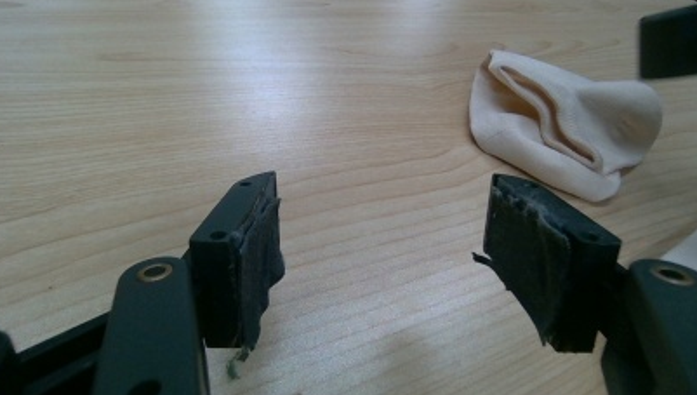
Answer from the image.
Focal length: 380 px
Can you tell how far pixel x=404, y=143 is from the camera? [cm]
Approximately 18.1 centimetres.
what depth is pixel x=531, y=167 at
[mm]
186 millimetres, roughly.
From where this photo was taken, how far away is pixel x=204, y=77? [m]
I'd estimate 0.185 metres.
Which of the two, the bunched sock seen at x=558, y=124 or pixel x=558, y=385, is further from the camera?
My answer is the bunched sock seen at x=558, y=124.
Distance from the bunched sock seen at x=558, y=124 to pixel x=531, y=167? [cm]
Just about 3.5 centimetres.
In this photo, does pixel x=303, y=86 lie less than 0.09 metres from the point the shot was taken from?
No.
